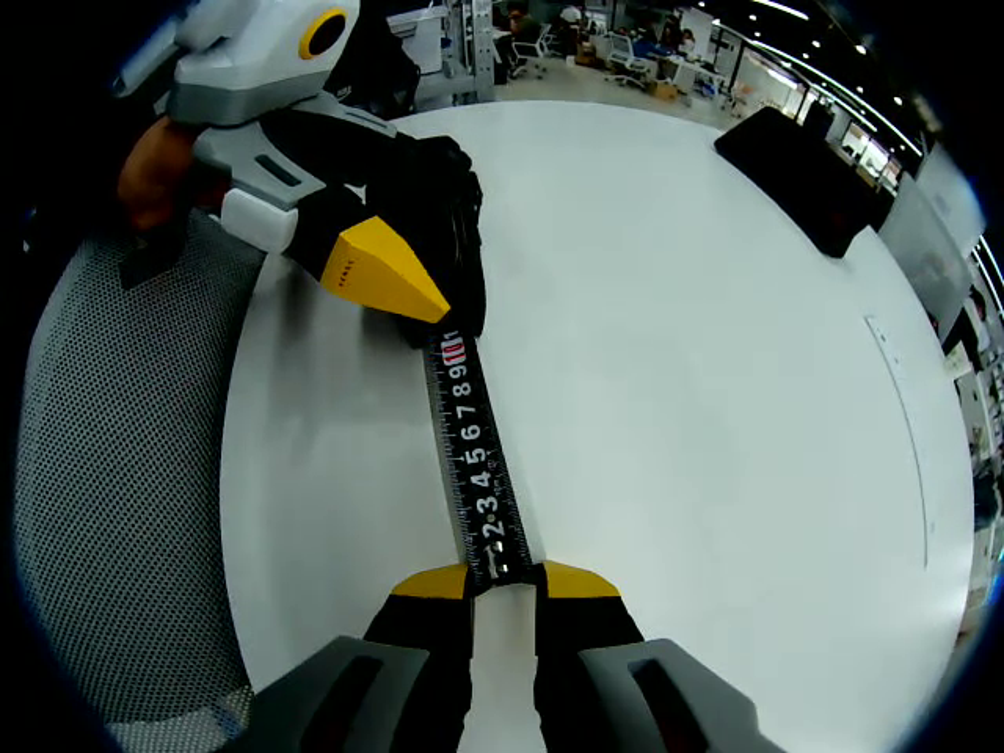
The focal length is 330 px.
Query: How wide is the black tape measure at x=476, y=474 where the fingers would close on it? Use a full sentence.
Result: A grasp on the black tape measure at x=476, y=474 requires a jaw opening of about 0.023m.
